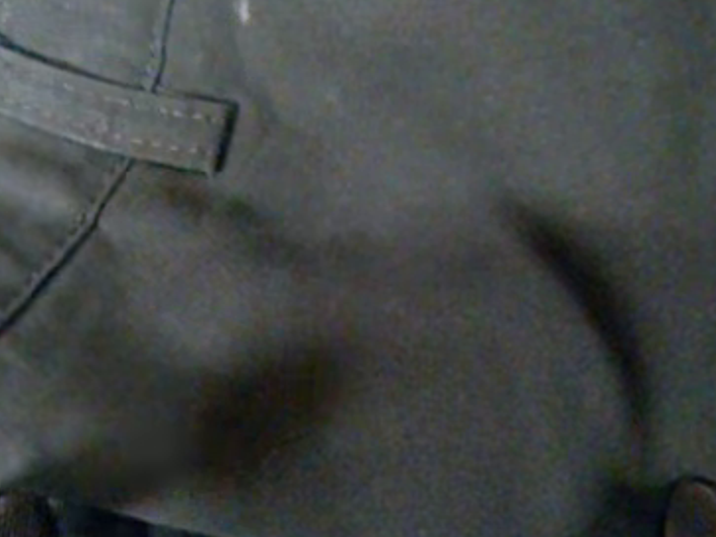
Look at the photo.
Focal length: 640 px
Query: distance camera the spot at (689, 445)
Round it. Use a full sentence.
Result: The distance between the camera and the spot at (689, 445) comes out to 10 centimeters.
Query: distance from camera to the spot at (679, 433)? Round it. Use a full sentence.
Result: The spot at (679, 433) sits 10 centimeters from the camera.
Query: what depth is the spot at (16, 500) at
Round it. Use a full sentence.
Result: The camera sees the spot at (16, 500) at a depth of 9 centimeters.
Query: Now find how far the spot at (699, 534) is from the spot at (16, 500). Round it. Use a full sentence.
Result: In the real scene, the spot at (16, 500) and the spot at (699, 534) are separated by 9 centimeters, point to point.
Query: From this vantage point, how far off is the spot at (336, 455)? Round it. Use a full sentence.
Result: From where the picture was taken, the spot at (336, 455) is about 10 centimeters away.
Query: What's the camera depth reading for the spot at (711, 474)? Round it. Use a full sentence.
Result: The distance between the lens and the spot at (711, 474) is 10 centimeters.
